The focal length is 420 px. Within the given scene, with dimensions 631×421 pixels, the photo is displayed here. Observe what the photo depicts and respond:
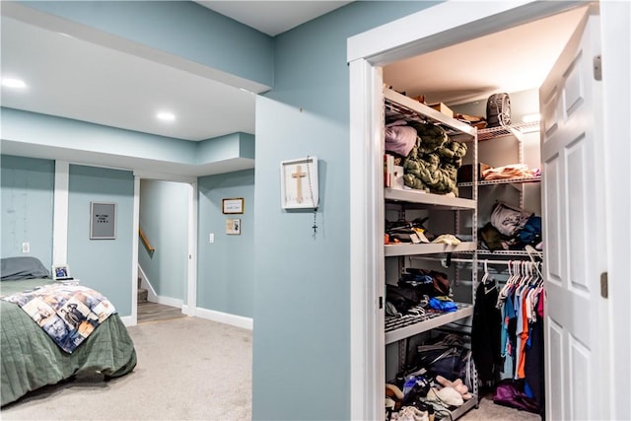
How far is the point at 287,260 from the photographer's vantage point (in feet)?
7.14

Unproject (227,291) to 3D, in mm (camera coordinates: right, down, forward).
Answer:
(-1177, 1078, 5613)

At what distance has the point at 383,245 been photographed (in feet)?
6.39

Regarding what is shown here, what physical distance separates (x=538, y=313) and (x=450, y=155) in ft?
3.83

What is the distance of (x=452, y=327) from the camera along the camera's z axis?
10.9ft

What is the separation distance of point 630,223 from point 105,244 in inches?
211

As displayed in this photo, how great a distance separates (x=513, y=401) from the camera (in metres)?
2.92

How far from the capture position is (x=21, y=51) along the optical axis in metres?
2.63

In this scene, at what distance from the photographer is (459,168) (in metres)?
3.30

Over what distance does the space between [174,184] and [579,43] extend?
20.3 feet

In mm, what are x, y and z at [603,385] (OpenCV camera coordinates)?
(892, 540, 1302)

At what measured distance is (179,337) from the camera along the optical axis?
4.73 m

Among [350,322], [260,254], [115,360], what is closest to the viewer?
[350,322]

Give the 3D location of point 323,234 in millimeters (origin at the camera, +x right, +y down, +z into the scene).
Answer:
(41, 114, 2035)

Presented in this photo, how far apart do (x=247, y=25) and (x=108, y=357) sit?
272 centimetres

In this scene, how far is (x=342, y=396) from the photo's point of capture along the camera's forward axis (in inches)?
75.7

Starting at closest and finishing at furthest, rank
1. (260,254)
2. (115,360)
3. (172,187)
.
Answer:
1. (260,254)
2. (115,360)
3. (172,187)

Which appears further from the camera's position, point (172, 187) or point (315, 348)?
point (172, 187)

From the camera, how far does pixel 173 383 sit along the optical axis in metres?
3.34

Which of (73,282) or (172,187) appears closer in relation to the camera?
(73,282)

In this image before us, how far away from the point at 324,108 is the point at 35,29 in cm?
168

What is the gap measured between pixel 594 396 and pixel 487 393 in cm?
193

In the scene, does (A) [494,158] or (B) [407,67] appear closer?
(B) [407,67]
